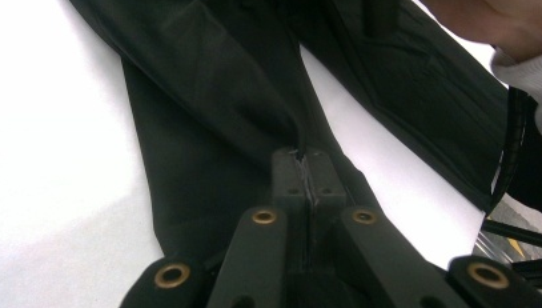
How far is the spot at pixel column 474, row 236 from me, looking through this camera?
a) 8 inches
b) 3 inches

a) 8 inches

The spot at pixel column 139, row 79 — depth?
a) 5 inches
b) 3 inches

a) 5 inches

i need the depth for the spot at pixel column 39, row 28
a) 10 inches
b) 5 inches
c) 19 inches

b) 5 inches

